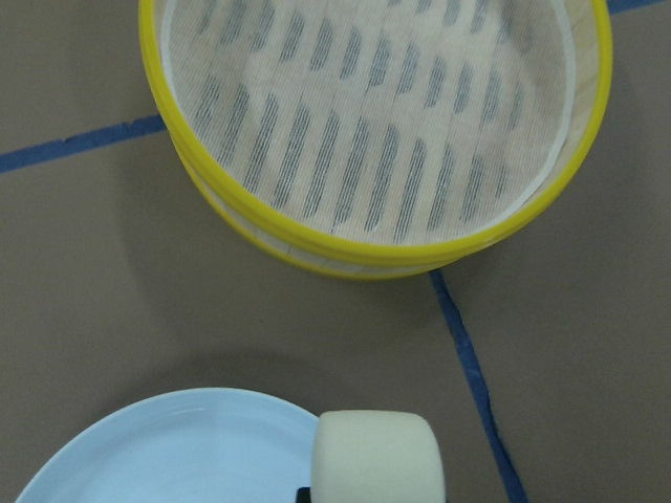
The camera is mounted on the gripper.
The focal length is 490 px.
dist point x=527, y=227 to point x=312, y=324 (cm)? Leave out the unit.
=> 13.7
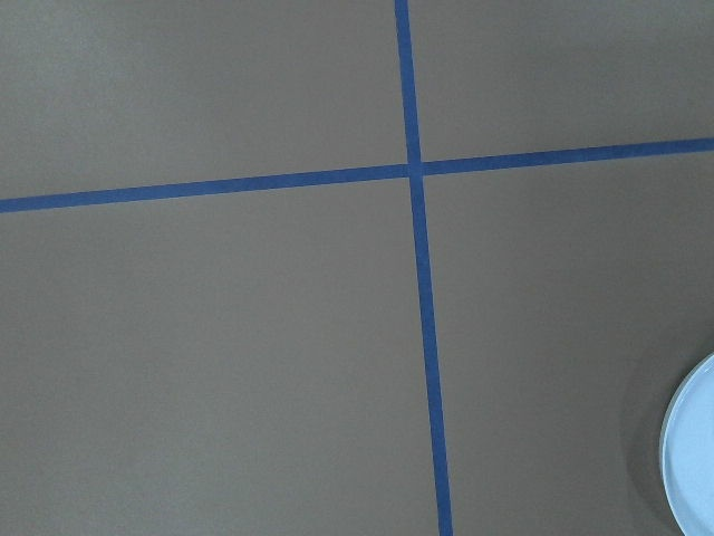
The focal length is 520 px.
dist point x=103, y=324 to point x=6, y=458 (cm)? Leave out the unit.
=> 12.5
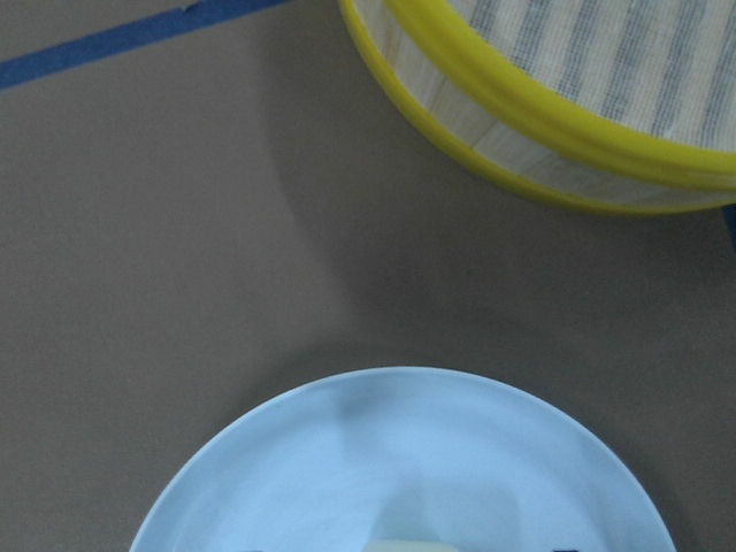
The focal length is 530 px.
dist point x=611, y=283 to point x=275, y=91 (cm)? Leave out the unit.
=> 13.6
